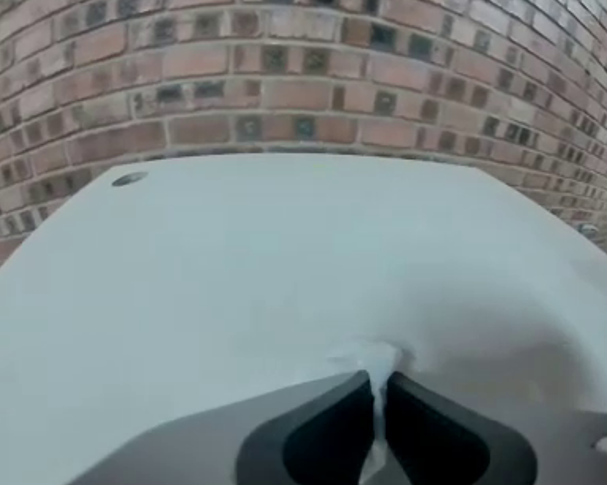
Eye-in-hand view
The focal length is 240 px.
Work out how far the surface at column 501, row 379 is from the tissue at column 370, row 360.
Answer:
~7.8 cm.
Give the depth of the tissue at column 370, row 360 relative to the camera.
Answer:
~11.5 cm.
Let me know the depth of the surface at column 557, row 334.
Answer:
~10.2 cm.
